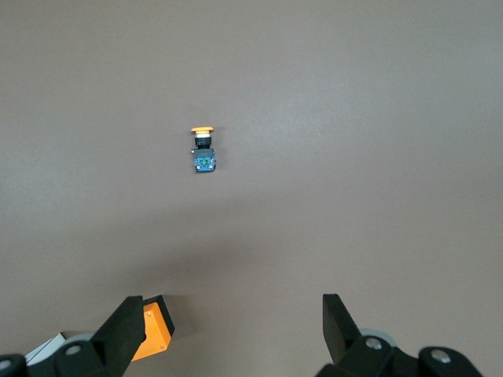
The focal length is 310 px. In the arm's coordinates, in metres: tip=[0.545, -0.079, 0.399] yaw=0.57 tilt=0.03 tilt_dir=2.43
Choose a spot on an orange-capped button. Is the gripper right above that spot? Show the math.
Orange-capped button: at (203, 150)
Where the gripper would land: (247, 203)
Offset right in the picture ≈ -0.075 m
Offset up in the picture ≈ 0.097 m
Picture right, in the arm's axes = (cos(yaw), sin(yaw)) = (cos(0.57), sin(0.57)) = (0.842, 0.540)
Picture up, in the arm's axes = (-sin(yaw), cos(yaw)) = (-0.540, 0.842)
Move = offset right · picture right + offset up · picture up = -0.075 · (0.842, 0.540) + 0.097 · (-0.540, 0.842) = (-0.116, 0.041) m
Goal = tip + move = (0.545, -0.079) + (-0.116, 0.041) = (0.429, -0.038) m
Length of the move = √((-0.116)² + 0.041²) = 0.123 m
Lined up (within 0.02 m)? 0.123 ≥ 0.02, so no
